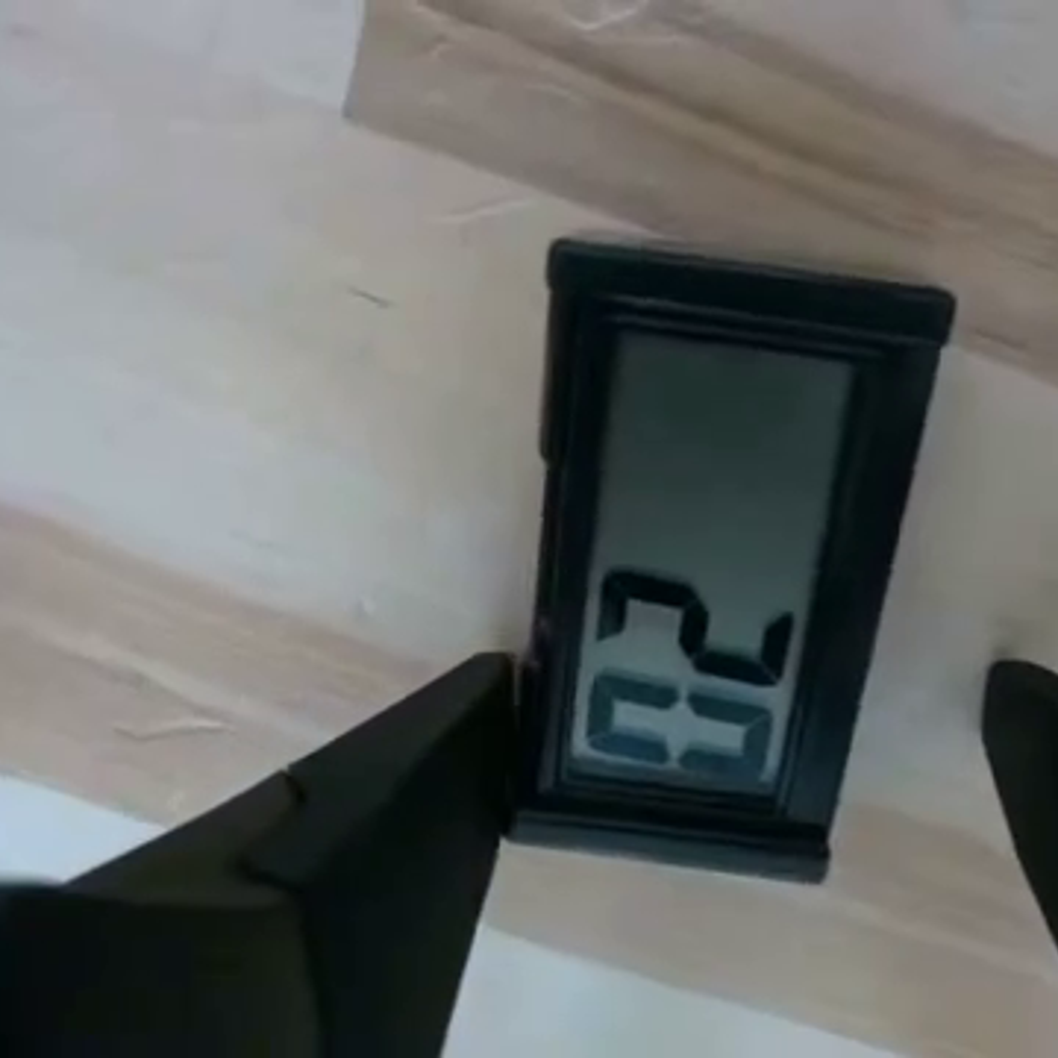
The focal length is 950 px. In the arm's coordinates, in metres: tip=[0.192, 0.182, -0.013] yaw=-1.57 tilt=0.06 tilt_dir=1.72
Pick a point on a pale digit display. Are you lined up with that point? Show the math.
Pale digit display: pixel (733, 559)
Spot straight below the gripper: (754, 696)
Offset right in the picture ≈ -0.003 m
Offset up in the picture ≈ 0.019 m
Picture right, in the arm's axes = (cos(yaw), sin(yaw)) = (cos(-1.57), sin(-1.57)) = (0.001, -1.000)
Picture up, in the arm's axes = (-sin(yaw), cos(yaw)) = (1.000, 0.001)
Move = offset right * picture right + offset up * picture up = -0.003 * (0.001, -1.000) + 0.019 * (1.000, 0.001) = (0.019, 0.003) m
Target = tip + move = (0.192, 0.182) + (0.019, 0.003) = (0.211, 0.185) m
Distance to move = sqrt(0.019^2 + 0.003^2) = 0.019 m
Lined up (within 0.02 m)? 0.019 < 0.02, so yes
